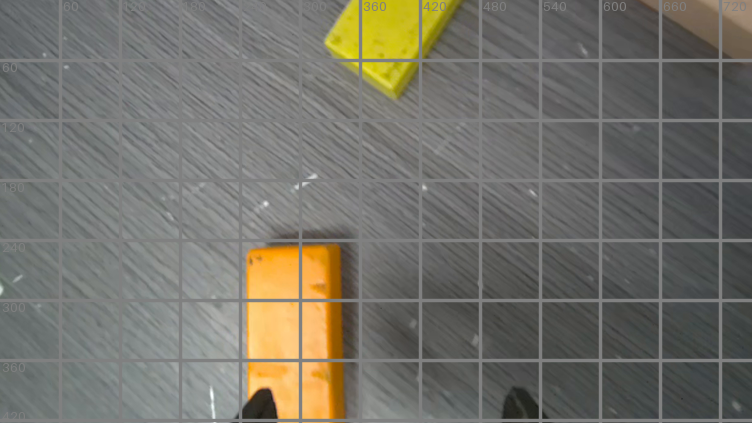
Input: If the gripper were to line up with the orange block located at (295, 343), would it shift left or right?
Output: left
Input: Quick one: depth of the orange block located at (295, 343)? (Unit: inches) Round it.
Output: about 5 inches
